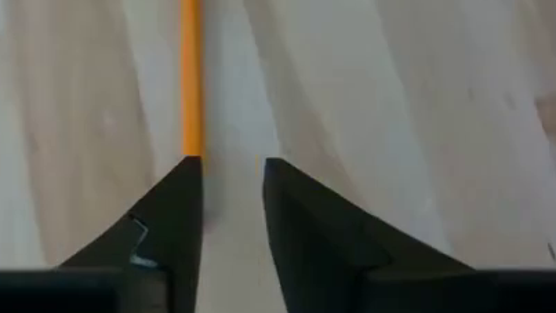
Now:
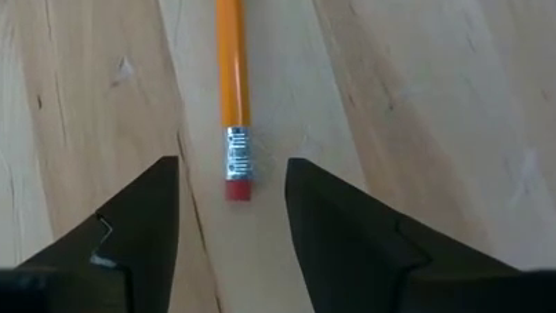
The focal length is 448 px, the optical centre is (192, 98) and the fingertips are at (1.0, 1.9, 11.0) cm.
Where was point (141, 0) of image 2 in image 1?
[120, 64]
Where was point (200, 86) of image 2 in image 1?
[167, 136]
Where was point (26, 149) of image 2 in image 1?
[23, 185]
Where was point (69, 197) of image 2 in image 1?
[58, 224]
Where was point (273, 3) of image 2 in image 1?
[229, 69]
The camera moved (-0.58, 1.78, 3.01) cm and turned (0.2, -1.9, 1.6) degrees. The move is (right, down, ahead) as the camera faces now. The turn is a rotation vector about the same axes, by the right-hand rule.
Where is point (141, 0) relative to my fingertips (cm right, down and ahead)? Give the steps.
Match in image 1: (120, 64)
Lens distortion: small
With the camera's turn undone = (120, 64) rotated by (-0.2, 1.9, -1.6) degrees = (134, 68)
Disparity in y = 68 − 0 = 68 px
Pixels from centre = 68 − 98 = -30 px
Depth = (focal length × move down − pixels from centre × move ahead) ÷ disparity = (448 × 1.78 − (-30) × 3.01) ÷ 68 = (797.44 − (-90.3)) ÷ 68 = 887.74 ÷ 68 = 13.1 cm
Right of the camera = (x − centre x) × depth ÷ focal length = (141 − 192) × 13.1 ÷ 448 = -1.5 cm
Down from the camera = (y − centre y) × depth ÷ focal length = (0 − 98) × 13.1 ÷ 448 = -2.9 cm
Offset = (right, down, depth) − fingertips = (-1.5, -2.9, 13.1) − (1.0, 1.9, 11.0) = (-2.5, -4.8, 2.1) cm
Would closing now pinch that exact spot? no
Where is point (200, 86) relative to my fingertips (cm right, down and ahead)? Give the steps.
Match in image 1: (167, 136)
Lens distortion: small
With the camera's turn undone = (167, 136) rotated by (-0.2, 1.9, -1.6) degrees = (183, 138)
Disparity in y = 138 − 86 = 52 px
Pixels from centre = 138 − 98 = 40 px
Depth = (focal length × move down − pixels from centre × move ahead) ÷ disparity = (448 × 1.78 − 40 × 3.01) ÷ 52 = (797.44 − 120.4) ÷ 52 = 677.04 ÷ 52 = 13.0 cm
Right of the camera = (x − centre x) × depth ÷ focal length = (200 − 192) × 13.0 ÷ 448 = 0.2 cm
Down from the camera = (y − centre y) × depth ÷ focal length = (86 − 98) × 13.0 ÷ 448 = -0.3 cm
Offset = (right, down, depth) − fingertips = (0.2, -0.3, 13.0) − (1.0, 1.9, 11.0) = (-0.8, -2.2, 2.0) cm
Would closing now pinch that exact spot? no
